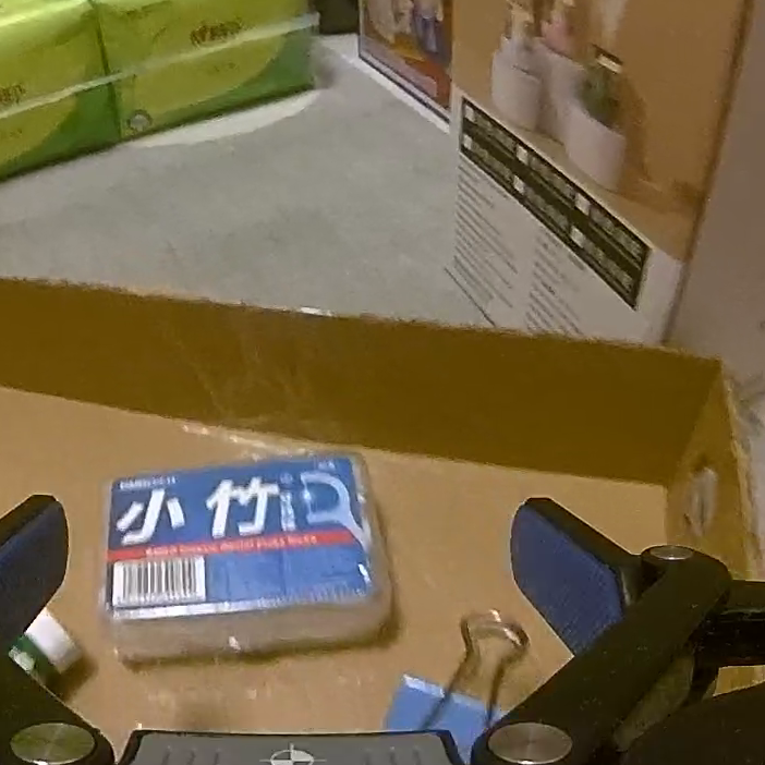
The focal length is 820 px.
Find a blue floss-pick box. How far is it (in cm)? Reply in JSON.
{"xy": [244, 558], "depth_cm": 21.9}
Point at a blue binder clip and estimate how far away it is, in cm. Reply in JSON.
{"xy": [446, 705], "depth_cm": 19.3}
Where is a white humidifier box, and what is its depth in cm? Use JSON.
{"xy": [675, 84], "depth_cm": 19.1}
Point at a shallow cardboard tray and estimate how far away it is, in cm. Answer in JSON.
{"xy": [250, 345], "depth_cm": 26.2}
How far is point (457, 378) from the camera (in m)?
0.248
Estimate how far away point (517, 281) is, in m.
0.301
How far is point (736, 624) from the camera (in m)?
0.078
